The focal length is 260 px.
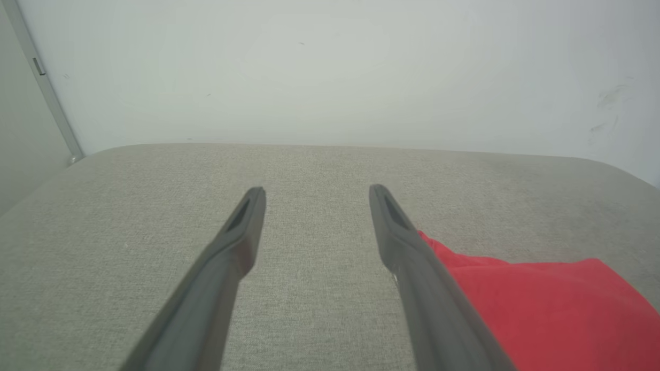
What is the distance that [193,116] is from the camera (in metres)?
0.62

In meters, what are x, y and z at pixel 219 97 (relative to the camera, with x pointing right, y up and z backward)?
(-0.256, 0.207, -0.600)

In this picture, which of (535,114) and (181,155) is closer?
(181,155)

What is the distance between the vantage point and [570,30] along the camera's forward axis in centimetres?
57.1

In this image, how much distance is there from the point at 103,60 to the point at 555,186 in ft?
3.01

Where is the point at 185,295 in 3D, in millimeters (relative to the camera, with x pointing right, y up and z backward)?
(-35, -26, -63)

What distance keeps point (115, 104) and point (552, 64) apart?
1059 mm

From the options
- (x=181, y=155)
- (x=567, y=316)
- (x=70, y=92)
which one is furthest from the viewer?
(x=70, y=92)

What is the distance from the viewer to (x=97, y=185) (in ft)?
1.16

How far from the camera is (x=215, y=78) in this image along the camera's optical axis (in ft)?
1.89

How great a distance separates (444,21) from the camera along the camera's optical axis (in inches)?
21.38

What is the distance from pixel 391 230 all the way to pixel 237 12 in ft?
1.96

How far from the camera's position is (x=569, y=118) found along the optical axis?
700 millimetres

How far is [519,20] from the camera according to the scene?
1.809ft

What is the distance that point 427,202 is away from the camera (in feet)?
1.16

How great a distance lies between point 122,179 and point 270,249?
26.1 cm

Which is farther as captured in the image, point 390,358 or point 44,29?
point 44,29

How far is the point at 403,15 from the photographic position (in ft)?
1.74

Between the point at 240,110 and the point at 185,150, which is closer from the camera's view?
the point at 185,150

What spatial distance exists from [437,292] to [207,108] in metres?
0.67

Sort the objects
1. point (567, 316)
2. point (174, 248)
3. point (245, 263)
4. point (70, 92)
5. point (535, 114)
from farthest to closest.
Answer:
point (535, 114)
point (70, 92)
point (174, 248)
point (567, 316)
point (245, 263)

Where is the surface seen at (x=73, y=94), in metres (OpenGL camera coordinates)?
(-0.596, 0.211, -0.573)

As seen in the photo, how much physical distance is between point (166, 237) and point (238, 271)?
0.25m
